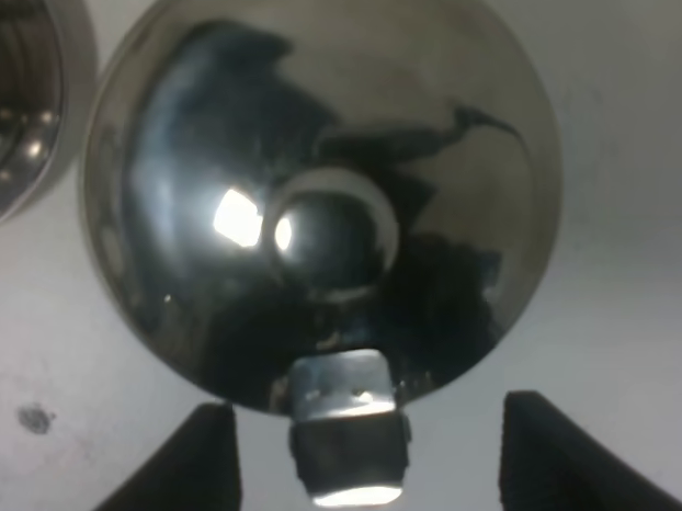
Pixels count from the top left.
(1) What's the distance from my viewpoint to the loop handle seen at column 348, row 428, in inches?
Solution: 4.4in
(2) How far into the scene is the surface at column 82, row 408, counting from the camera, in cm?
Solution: 21.5cm
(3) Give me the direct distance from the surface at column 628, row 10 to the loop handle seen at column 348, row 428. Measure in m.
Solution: 0.164m
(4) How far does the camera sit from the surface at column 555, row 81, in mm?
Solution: 208mm
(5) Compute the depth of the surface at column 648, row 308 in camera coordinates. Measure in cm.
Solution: 21.8cm
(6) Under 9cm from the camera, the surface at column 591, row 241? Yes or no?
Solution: no
